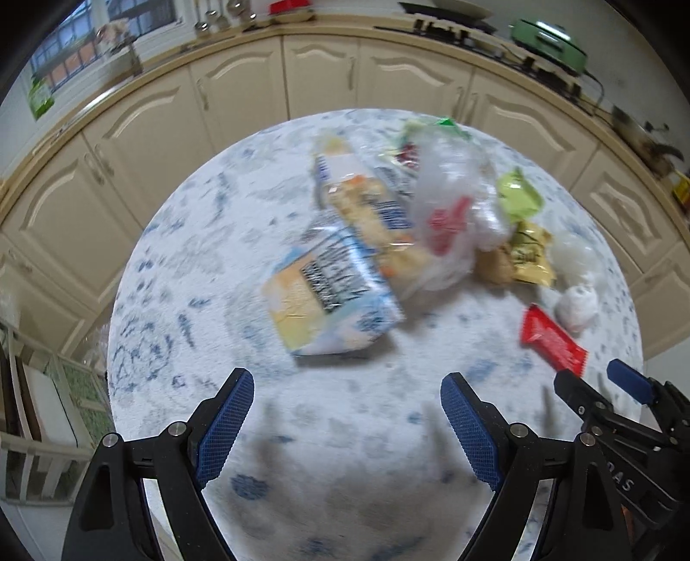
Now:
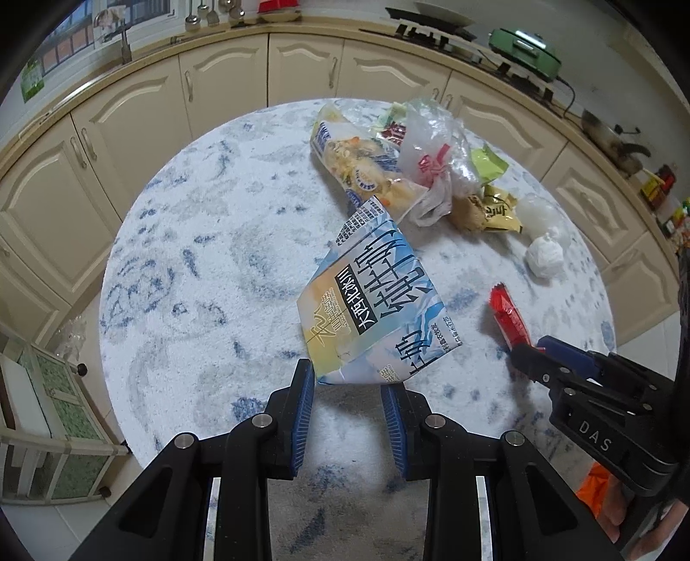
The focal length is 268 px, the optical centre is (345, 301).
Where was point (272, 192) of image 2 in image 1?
[270, 243]
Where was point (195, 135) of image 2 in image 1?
[215, 143]
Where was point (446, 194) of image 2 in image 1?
[468, 249]
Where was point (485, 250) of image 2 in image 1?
[512, 304]
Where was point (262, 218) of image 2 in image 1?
[258, 278]
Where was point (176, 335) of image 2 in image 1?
[177, 408]
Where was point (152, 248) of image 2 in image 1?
[150, 309]
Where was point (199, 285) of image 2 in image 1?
[195, 357]
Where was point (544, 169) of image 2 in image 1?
[576, 173]
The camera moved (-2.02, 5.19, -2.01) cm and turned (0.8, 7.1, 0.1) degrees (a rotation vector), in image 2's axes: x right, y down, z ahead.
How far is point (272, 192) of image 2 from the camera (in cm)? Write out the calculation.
In image 1: (270, 243)
Lens distortion: too large to triangulate
Estimated depth ≈ 21.3 cm
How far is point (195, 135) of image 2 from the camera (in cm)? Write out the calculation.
In image 1: (215, 143)
Lens distortion: too large to triangulate
Estimated depth ≈ 85.4 cm
